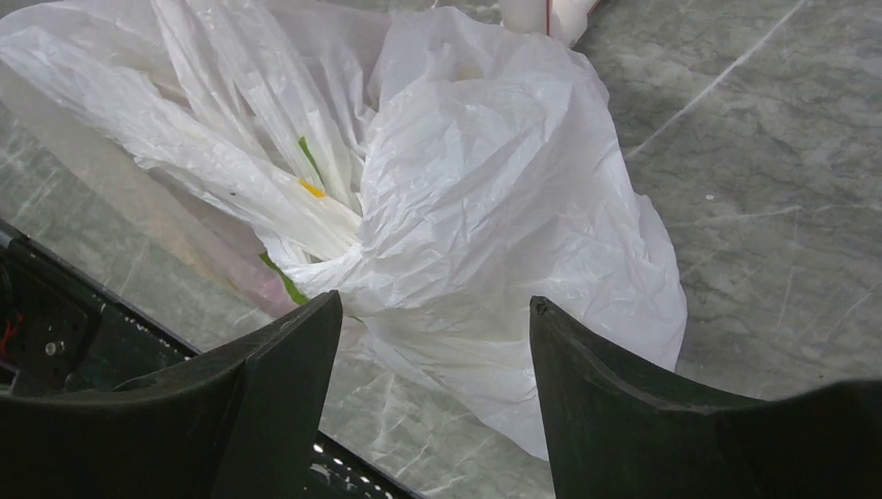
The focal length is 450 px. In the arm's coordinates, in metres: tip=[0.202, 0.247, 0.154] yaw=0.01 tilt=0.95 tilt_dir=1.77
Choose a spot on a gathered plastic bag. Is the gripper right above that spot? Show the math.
Gathered plastic bag: pixel (381, 146)
Spot straight below the gripper: (431, 304)
Gap right in the image ≈ -0.013 m
Gap up in the image ≈ 0.051 m
Image right, in the arm's axes = (cos(yaw), sin(yaw)) = (cos(0.01), sin(0.01)) = (1.000, 0.010)
Image up, in the arm's axes = (-sin(yaw), cos(yaw)) = (-0.010, 1.000)
Move = gap right × image right + gap up × image up = -0.013 × (1.000, 0.010) + 0.051 × (-0.010, 1.000) = (-0.014, 0.051) m
New position = tip + move = (0.202, 0.247) + (-0.014, 0.051) = (0.188, 0.298) m
Distance to move = √((-0.014)² + 0.051²) = 0.053 m
Lined up (within 0.02 m)? 0.053 ≥ 0.02, so no
